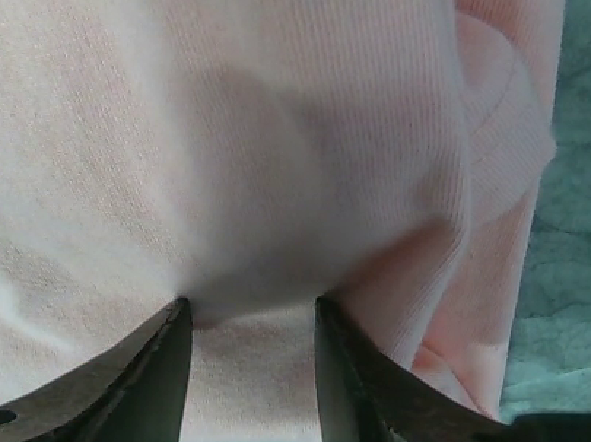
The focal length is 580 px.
Left or right of the gripper: the pink cloth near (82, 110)?

Left.

Compute the depth of the pink cloth in camera coordinates. Report lengths in millimetres.

120 millimetres.

